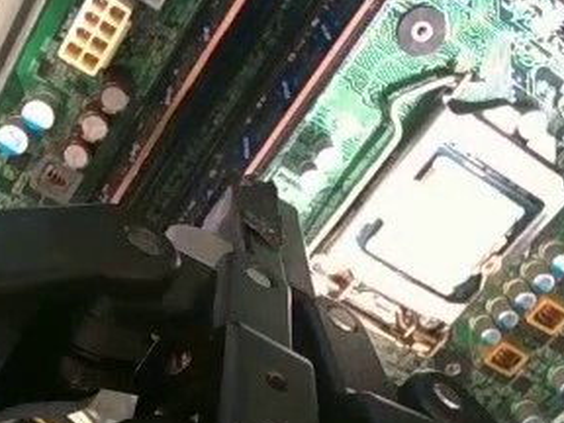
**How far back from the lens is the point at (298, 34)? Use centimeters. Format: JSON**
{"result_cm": 18.2}

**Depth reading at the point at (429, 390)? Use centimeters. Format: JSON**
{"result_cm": 11.7}

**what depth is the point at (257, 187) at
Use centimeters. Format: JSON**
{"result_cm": 15.7}

